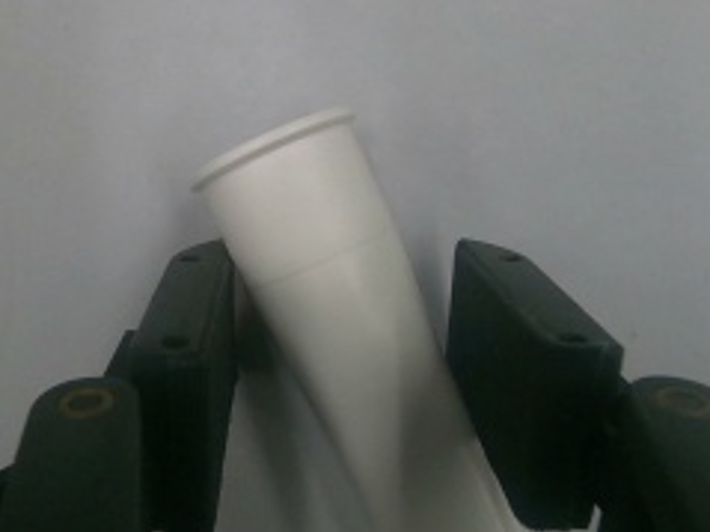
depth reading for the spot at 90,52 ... 10.6 centimeters
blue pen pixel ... No blue pen in view
